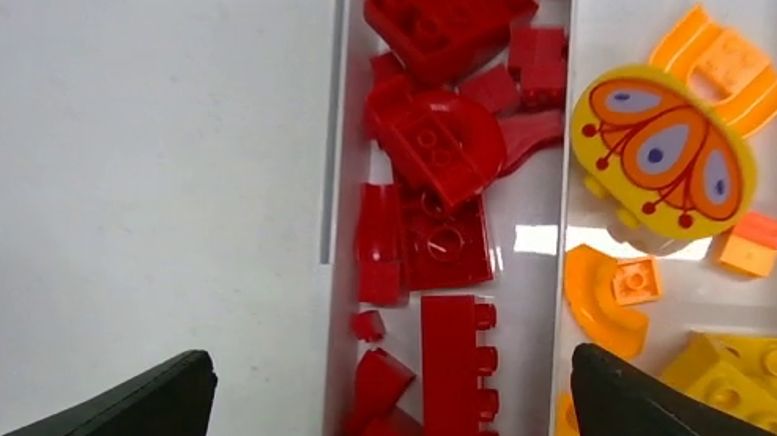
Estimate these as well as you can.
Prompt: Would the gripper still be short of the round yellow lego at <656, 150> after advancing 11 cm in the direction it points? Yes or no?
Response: No.

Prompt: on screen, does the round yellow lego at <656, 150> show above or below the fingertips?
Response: Above.

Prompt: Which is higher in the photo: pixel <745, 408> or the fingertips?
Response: The fingertips.

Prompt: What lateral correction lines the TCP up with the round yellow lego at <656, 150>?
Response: Right by 8.2 cm.

